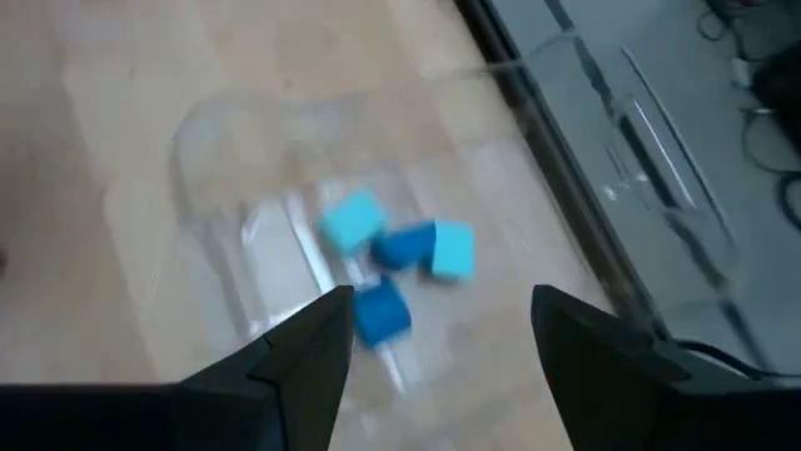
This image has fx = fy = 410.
In the wrist-mounted camera's picture, how far above or below the tool's aim does the small blue block at pixel x=379, y=305 appear? Use mm. You need 72 millimeters down.
Along the line the hand is pointing, how far ahead of the fingertips does the light blue block at pixel x=454, y=246 lie? Use mm. 151 millimeters or so.
How far away along the pointing direction is the small blue block at pixel x=379, y=305 from the gripper fingertips? Use mm. That'd be 116 millimeters.
What's the left-right separation from the fingertips to the light blue block at pixel x=454, y=246? Use mm. For the light blue block at pixel x=454, y=246: 23 millimeters to the right.
